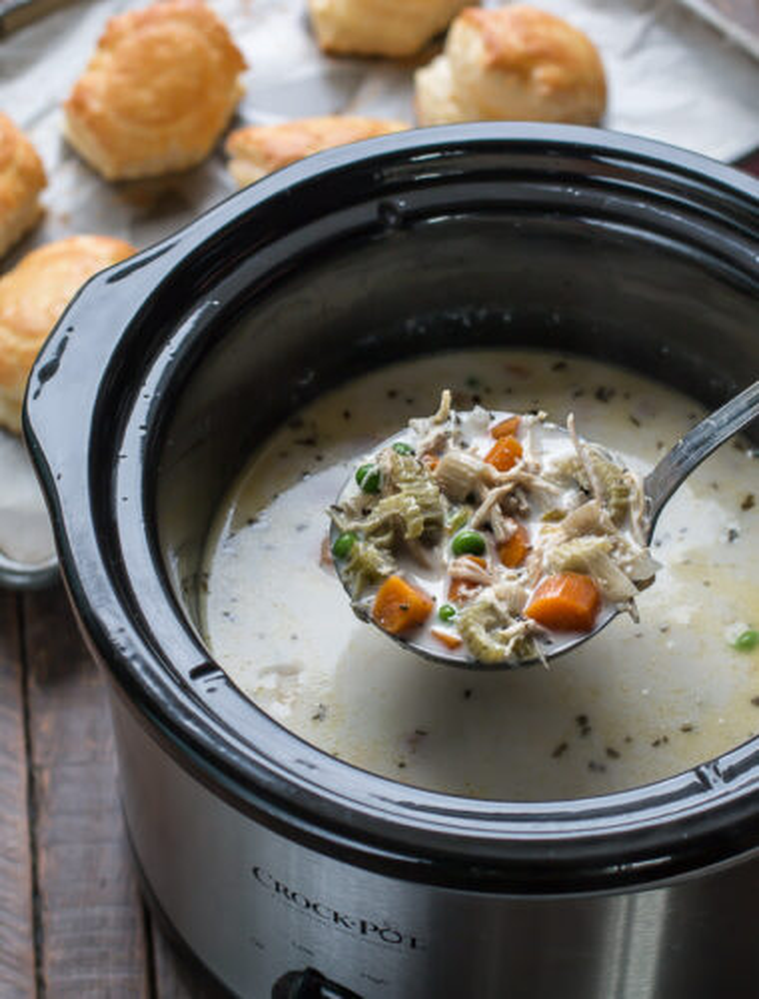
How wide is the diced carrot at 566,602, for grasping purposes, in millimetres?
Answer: Maybe 20 mm.
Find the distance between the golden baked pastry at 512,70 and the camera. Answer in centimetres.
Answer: Somewhere near 85 cm.
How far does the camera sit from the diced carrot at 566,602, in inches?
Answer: Roughly 23 in.
